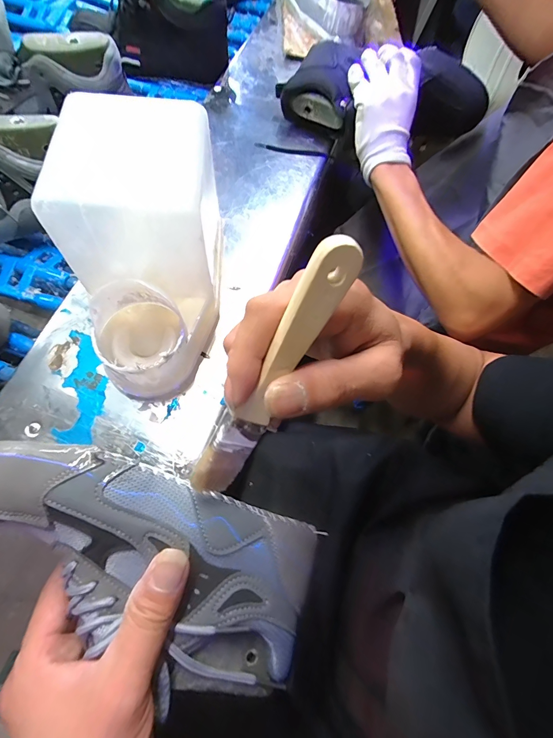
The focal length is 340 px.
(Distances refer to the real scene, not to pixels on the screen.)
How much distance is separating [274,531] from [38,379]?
30.8 centimetres

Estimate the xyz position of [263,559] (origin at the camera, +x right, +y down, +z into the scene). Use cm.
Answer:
(-0.9, 12.4, 22.1)

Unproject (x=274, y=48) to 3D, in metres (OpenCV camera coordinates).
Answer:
(-0.003, -0.623, 0.660)

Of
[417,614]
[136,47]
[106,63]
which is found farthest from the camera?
[136,47]

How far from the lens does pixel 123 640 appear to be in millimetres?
181

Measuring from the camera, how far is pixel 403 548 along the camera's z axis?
1.224 feet

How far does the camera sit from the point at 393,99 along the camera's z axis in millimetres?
466

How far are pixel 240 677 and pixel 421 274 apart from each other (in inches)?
17.20

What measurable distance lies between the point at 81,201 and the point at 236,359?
0.212 metres

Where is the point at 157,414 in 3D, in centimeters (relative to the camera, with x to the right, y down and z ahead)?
(-12.9, 4.9, 36.8)

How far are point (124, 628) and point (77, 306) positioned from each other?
34.7 centimetres

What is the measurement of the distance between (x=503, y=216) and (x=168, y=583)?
461 millimetres

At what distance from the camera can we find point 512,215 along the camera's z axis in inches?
14.28

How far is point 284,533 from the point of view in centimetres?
23.5

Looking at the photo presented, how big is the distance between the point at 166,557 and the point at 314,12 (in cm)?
94.7

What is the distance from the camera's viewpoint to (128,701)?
164mm

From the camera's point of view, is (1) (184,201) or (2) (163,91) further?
(2) (163,91)

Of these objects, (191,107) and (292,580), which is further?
(191,107)

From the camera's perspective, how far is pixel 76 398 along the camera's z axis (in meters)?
0.365

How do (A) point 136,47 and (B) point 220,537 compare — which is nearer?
(B) point 220,537

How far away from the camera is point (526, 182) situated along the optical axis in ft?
1.183

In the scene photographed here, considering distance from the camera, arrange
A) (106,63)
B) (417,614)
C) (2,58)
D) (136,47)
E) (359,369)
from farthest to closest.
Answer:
(136,47) > (106,63) > (2,58) > (417,614) > (359,369)

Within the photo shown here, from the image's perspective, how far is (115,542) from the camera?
0.653ft
